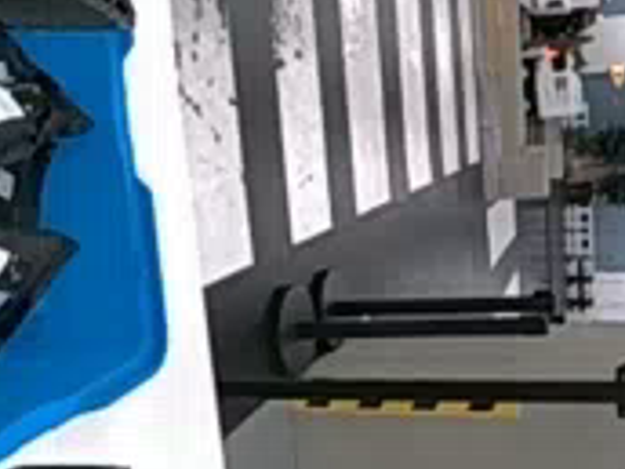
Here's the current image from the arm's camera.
Operator: Where in the image can you see any pouches?
Robot: (16, 278)
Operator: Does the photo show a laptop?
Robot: no
Operator: Estimate depth: pixel (539, 121). Tell me briefly.
Robot: Roughly 8.99 m.
